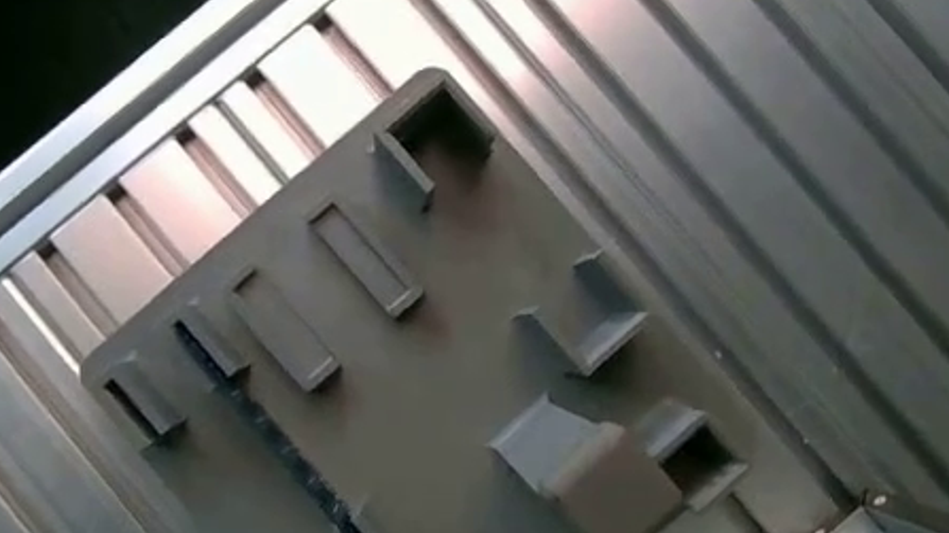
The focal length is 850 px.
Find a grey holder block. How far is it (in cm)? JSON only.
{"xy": [584, 466], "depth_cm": 22.3}
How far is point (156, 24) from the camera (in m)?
1.214
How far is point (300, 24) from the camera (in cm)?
37.6
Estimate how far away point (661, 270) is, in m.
0.369
